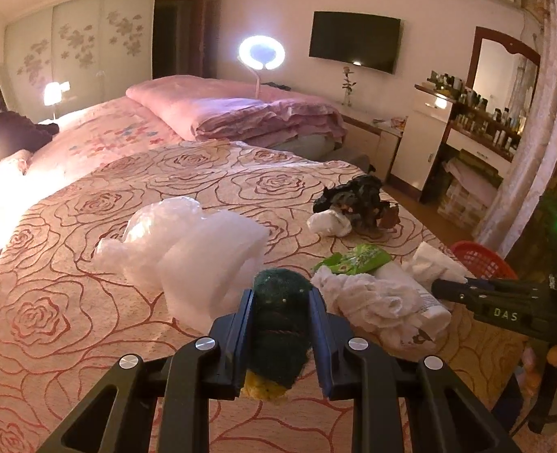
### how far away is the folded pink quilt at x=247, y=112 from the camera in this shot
approx. 86.8 centimetres

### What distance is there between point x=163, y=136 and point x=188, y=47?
approx. 323.6 centimetres

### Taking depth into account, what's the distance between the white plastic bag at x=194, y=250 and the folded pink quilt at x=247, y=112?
approx. 84.3 centimetres

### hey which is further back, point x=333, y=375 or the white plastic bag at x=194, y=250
the white plastic bag at x=194, y=250

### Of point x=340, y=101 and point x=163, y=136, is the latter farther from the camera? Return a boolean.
false

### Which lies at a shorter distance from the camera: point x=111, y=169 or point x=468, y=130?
point x=111, y=169

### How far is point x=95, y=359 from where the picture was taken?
approx. 13.4 centimetres

